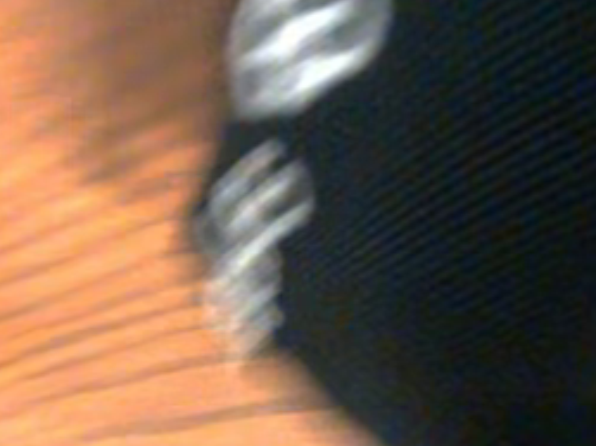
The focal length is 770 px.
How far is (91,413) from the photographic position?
0.505 feet

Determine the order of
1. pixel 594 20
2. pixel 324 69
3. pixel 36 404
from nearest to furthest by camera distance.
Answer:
pixel 594 20
pixel 324 69
pixel 36 404

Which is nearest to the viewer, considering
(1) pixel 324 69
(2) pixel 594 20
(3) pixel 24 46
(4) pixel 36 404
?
(2) pixel 594 20

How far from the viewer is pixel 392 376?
0.367 ft

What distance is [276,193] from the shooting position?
119 mm

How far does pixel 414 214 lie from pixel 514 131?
0.056 feet

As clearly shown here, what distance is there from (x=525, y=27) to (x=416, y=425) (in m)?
0.057

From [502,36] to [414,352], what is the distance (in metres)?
0.044

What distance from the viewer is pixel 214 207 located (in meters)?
0.129

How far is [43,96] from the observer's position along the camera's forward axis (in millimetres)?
140

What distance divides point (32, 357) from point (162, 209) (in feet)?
0.157

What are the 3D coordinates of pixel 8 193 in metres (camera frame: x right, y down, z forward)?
(-0.056, -0.006, 0.149)

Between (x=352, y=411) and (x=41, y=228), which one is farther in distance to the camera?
(x=41, y=228)

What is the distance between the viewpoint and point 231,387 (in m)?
0.139

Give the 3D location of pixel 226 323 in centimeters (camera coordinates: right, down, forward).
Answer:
(-1.3, 1.8, 13.5)

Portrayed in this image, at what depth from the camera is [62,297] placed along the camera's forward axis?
149mm

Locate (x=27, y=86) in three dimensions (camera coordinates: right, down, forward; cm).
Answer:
(-5.0, -2.5, 14.1)

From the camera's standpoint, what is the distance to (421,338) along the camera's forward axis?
107 millimetres

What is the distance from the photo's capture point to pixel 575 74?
0.091 m

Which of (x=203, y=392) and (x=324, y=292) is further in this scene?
(x=203, y=392)

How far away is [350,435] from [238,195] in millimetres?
45

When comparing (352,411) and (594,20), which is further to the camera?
(352,411)
